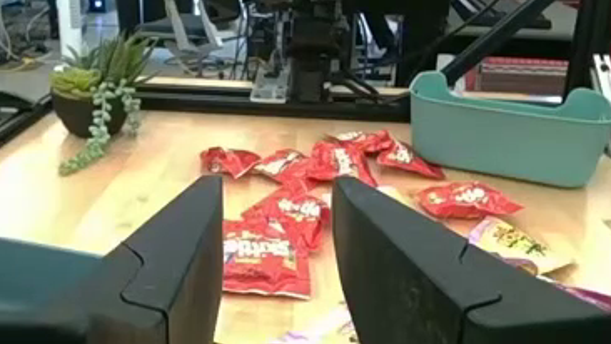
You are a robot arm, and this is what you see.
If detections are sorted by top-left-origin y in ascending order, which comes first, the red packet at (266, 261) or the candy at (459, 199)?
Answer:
the candy
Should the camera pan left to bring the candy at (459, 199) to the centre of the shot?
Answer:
no
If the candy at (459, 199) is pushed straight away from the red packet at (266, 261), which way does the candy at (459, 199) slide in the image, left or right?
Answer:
right
